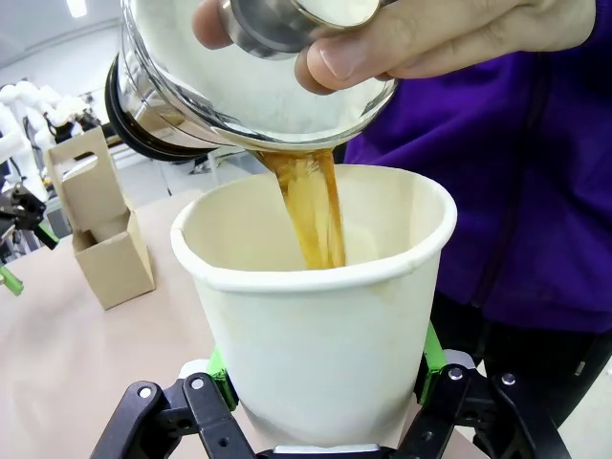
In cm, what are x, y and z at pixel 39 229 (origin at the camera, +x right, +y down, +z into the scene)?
(-35.6, -1.1, 36.8)

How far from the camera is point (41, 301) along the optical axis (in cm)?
45.1

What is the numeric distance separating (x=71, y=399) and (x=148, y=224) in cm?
43.5

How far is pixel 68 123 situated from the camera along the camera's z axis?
1621 mm

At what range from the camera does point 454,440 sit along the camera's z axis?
0.208 metres

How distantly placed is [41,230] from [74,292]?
13.6 cm

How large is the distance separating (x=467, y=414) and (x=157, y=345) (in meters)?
0.340

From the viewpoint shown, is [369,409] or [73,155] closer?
[369,409]

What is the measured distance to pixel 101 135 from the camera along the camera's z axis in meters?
0.418

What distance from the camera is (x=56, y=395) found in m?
0.280

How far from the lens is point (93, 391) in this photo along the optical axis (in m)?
0.288

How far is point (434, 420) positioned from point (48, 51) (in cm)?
671.5

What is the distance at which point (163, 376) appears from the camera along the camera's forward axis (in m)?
0.305

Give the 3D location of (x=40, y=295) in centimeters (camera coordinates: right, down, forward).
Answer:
(-45.4, 9.9, 46.7)

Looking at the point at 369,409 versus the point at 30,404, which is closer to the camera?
the point at 369,409

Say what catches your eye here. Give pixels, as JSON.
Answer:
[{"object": "bright ceiling light strip", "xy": [74, 9]}]

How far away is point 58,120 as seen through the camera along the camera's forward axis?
158.7cm

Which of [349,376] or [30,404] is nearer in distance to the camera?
[349,376]
